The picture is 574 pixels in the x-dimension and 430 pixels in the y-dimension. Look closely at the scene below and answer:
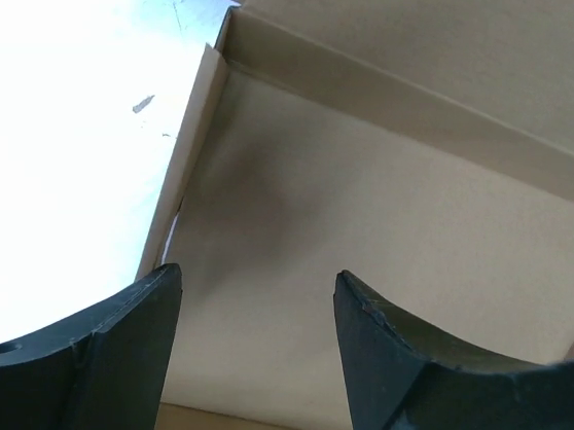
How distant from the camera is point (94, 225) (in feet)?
0.66

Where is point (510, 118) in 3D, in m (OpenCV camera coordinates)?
(0.109, -0.047, 0.203)

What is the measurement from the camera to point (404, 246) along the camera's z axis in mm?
223

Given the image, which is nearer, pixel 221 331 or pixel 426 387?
pixel 426 387

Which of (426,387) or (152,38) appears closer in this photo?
(426,387)

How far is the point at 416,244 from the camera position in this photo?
22.4 centimetres

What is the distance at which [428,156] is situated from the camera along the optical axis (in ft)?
0.70

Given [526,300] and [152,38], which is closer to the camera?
[152,38]

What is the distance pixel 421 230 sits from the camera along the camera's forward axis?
222 millimetres

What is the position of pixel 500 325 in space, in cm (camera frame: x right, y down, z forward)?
(12.7, 6.6, 24.2)

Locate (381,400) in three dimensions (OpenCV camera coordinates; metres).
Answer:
(0.021, 0.041, 0.087)

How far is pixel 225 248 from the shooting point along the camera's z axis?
0.21 meters

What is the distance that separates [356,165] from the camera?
8.23 inches

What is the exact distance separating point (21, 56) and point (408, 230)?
0.21 m

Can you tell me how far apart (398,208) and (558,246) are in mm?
100

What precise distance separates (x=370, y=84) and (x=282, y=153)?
5.2cm

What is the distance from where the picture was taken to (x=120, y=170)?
0.643 feet

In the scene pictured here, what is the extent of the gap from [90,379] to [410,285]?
0.19 metres

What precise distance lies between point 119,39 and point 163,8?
2.4 centimetres

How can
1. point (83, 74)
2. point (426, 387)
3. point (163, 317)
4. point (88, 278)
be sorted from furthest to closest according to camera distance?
point (88, 278), point (83, 74), point (163, 317), point (426, 387)

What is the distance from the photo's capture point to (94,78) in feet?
0.61

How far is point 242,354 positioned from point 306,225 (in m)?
0.08

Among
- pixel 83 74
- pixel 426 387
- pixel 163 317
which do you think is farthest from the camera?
pixel 83 74
